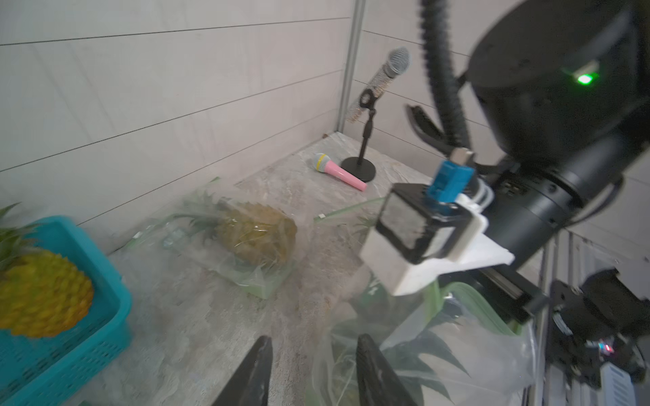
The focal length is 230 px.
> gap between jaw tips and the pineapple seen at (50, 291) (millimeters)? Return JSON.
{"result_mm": 424}
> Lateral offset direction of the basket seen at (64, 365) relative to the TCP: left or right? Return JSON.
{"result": "left"}
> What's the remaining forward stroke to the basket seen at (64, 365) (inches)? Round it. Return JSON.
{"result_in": 3}
